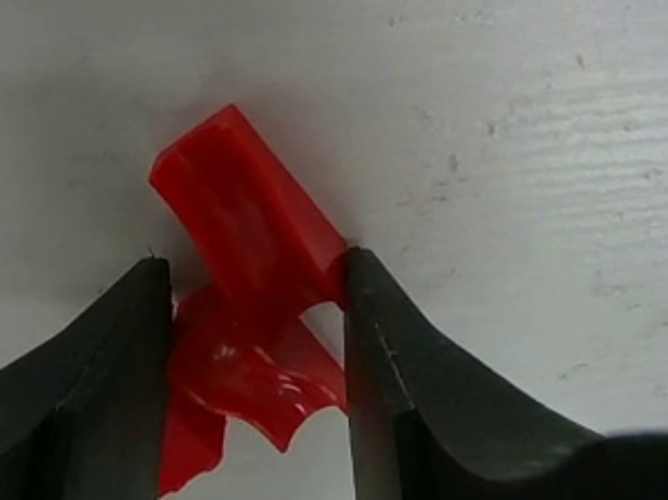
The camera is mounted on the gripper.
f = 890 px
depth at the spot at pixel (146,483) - 0.127 metres
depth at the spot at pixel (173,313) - 0.149 metres
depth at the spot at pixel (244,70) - 0.135 metres
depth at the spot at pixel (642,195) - 0.149 metres
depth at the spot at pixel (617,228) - 0.152 metres
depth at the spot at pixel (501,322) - 0.161 metres
